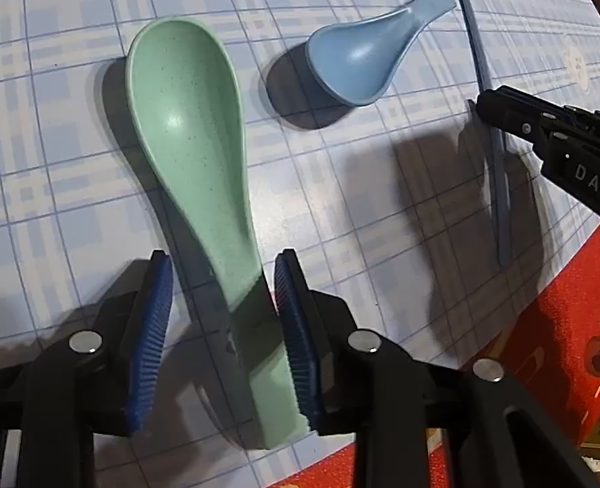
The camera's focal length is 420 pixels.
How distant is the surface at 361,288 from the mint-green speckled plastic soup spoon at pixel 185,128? 8.9 cm
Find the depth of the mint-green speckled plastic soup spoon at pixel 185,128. 12.3 cm
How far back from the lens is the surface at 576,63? 32.2 cm
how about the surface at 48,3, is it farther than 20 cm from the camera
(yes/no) no
